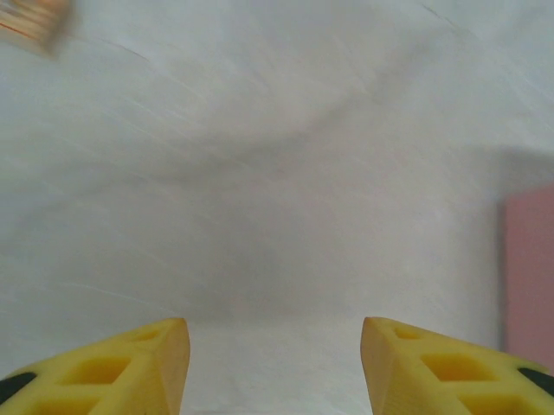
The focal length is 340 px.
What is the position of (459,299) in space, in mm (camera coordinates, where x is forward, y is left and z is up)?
(162, -90, -44)

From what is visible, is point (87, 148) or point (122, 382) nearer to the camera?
point (122, 382)

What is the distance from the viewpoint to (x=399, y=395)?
6.8 centimetres

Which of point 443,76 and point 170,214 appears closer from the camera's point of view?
point 170,214

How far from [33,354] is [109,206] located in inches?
2.78

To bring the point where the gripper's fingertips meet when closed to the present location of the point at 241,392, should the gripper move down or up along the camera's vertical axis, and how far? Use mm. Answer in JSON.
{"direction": "down", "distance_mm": 45}

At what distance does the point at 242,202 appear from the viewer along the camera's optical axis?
0.16 meters

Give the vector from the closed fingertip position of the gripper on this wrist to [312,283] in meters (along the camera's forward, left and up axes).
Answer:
(0.066, -0.018, 0.000)

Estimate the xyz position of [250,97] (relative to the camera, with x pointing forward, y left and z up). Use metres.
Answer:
(0.174, 0.011, 0.057)

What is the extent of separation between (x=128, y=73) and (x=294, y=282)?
0.13m

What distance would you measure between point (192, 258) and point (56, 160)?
8.1cm

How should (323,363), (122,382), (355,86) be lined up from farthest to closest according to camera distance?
(355,86) > (323,363) > (122,382)

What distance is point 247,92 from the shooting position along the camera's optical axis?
0.574 ft

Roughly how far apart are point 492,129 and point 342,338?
0.14 meters

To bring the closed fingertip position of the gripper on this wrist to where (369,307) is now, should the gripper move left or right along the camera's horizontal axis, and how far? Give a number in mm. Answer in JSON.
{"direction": "right", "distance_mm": 45}

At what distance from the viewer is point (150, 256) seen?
0.512 feet

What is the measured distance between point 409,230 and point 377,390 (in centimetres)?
10.0

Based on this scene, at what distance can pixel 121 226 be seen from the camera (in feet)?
0.52

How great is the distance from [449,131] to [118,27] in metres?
0.18

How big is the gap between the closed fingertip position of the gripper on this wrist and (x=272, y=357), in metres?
0.07

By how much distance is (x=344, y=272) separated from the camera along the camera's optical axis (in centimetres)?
16.1

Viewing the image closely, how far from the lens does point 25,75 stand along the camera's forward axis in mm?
168

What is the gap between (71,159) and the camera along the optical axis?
0.16m

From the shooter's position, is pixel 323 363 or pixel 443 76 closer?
pixel 323 363

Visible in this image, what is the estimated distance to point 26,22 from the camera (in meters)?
0.16

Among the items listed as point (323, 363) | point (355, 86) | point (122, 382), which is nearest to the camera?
point (122, 382)

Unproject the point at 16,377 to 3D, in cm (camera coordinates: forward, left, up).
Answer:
(6.3, 4.8, -3.2)
